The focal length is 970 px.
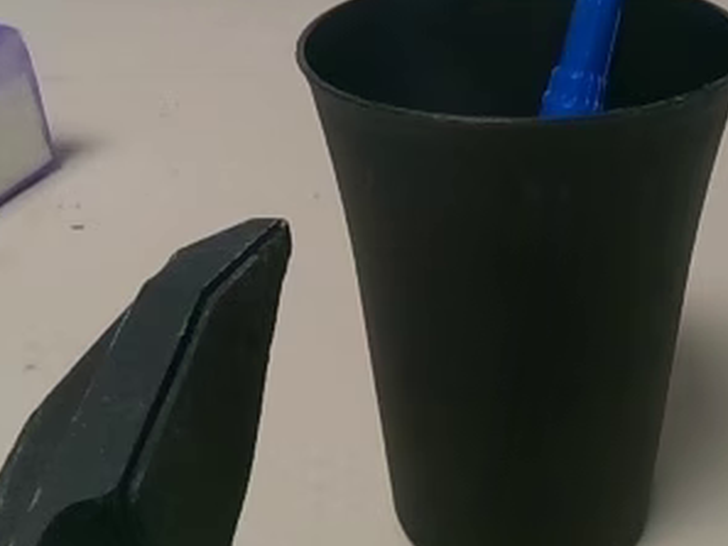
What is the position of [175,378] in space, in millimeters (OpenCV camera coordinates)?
(-17, 9, 93)

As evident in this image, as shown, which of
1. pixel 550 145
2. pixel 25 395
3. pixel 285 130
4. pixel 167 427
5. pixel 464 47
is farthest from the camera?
pixel 285 130

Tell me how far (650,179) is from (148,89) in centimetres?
36.3

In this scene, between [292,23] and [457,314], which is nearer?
[457,314]

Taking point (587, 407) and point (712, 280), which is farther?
point (712, 280)

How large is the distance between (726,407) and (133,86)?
33.2cm

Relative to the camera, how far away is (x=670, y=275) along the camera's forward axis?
173 mm

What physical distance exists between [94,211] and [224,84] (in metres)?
0.128

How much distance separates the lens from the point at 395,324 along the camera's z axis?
183 millimetres

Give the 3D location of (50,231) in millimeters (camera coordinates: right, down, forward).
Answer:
(-113, -16, 360)

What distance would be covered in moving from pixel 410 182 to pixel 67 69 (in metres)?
0.395

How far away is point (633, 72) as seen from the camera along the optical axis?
0.196 m

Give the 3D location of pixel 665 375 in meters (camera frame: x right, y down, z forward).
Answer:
(0.060, 0.020, 0.194)

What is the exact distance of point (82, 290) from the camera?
0.326 m

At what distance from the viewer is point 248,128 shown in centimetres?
42.8

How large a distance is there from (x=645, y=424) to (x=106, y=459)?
13.7 centimetres

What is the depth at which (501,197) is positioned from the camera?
0.151m

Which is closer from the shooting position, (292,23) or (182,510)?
(182,510)

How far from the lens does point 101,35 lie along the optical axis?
0.550 meters

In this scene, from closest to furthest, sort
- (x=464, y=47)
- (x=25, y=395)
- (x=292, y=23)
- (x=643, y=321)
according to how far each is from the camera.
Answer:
1. (x=643, y=321)
2. (x=464, y=47)
3. (x=25, y=395)
4. (x=292, y=23)

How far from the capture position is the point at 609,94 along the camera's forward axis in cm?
20.1

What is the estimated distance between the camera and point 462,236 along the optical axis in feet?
0.519

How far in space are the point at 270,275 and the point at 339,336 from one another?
0.179 meters
